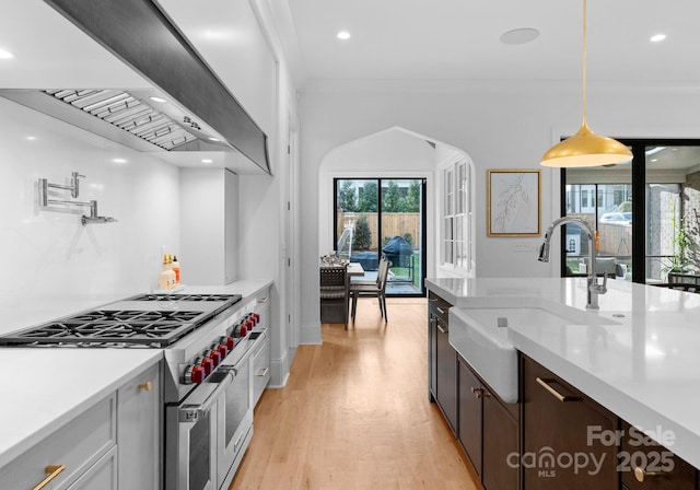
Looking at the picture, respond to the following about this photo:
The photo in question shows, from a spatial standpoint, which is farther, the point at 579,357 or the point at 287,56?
the point at 287,56

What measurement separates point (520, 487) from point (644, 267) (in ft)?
15.2

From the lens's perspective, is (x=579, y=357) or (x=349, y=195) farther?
(x=349, y=195)

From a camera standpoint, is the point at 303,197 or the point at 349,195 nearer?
the point at 303,197

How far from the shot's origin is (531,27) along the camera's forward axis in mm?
3730

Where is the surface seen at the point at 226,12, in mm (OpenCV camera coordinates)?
(-586, -1107, 2184)

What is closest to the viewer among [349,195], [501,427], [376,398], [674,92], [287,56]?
[501,427]

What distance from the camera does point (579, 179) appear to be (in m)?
5.18

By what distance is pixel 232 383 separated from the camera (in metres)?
2.06

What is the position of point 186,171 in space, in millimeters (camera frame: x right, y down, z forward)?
(-1146, -517, 3213)

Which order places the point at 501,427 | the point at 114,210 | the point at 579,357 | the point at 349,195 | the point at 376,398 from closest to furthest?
the point at 579,357, the point at 501,427, the point at 114,210, the point at 376,398, the point at 349,195

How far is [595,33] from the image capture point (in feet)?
12.6

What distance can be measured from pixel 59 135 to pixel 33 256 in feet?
1.69

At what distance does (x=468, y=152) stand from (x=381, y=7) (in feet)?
6.92

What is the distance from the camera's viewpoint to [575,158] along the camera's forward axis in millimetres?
2809

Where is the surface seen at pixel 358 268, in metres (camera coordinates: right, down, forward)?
(0.13, 0.36, 7.07)

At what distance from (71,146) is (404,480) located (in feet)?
7.02

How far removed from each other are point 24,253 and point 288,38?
2.81 m

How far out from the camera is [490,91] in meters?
4.99

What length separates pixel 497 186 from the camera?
16.4 ft

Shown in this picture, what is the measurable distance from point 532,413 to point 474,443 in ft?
2.38

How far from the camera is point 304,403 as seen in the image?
10.6 feet

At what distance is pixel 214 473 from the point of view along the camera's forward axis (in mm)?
1814
